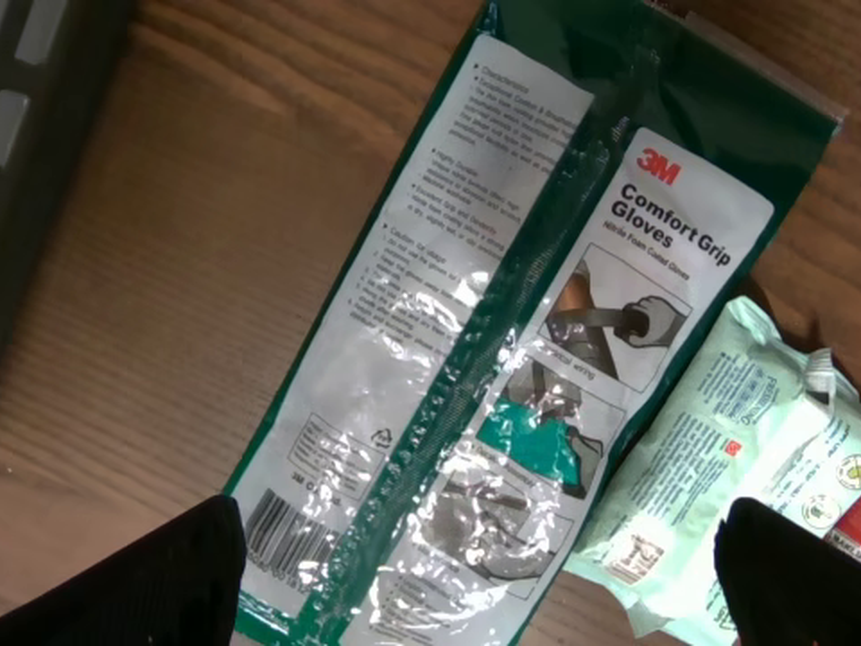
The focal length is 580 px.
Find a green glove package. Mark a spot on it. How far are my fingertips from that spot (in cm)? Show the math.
Where the fingertips would meet: at (470, 530), depth ~ 9.5 cm
Green glove package: at (605, 167), depth ~ 21.1 cm
Ahead = object depth - fingertip depth = 21.1 - 9.5 = 11.6 cm
Right of the fingertips ~ 4.8 cm
Down from the fingertips ~ -9.0 cm
Straight-line distance = sqrt(ahead**2 + right**2 + down**2) = sqrt(11.6**2 + 4.8**2 + (-9.0)**2) = 15.4 cm
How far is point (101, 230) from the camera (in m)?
0.24
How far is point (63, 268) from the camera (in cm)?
24.1
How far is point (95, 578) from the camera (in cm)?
6.5
